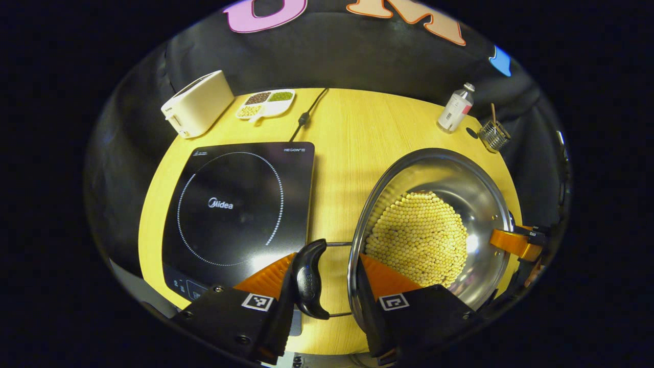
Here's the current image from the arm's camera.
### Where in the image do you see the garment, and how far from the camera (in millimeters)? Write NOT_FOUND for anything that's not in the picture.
NOT_FOUND

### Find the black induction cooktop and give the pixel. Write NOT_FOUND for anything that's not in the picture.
(234, 204)

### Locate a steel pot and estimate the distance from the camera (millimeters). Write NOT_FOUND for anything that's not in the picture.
(449, 173), 173 mm

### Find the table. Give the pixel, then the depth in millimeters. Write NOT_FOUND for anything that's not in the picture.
(347, 128), 333 mm

